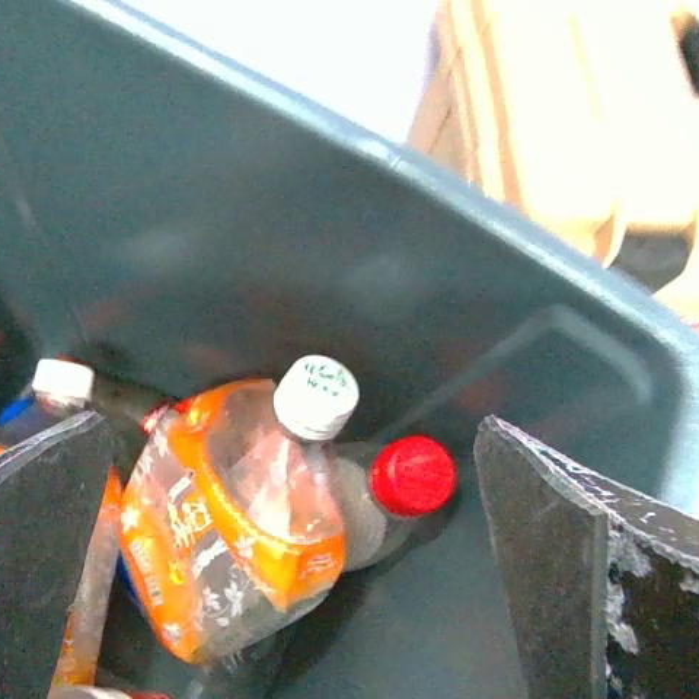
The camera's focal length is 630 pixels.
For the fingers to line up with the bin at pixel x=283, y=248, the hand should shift 0.7 cm left.
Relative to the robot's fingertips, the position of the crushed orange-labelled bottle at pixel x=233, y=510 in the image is lower.
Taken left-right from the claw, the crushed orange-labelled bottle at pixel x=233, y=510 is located 2.9 cm left.
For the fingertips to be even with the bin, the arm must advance 8.8 cm.
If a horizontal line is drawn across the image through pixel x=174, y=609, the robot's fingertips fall above it.
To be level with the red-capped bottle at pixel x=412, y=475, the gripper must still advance 4.2 cm.
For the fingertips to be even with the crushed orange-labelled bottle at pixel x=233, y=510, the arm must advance 3.4 cm.
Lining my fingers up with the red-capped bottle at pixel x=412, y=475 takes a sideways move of 4.4 cm right.
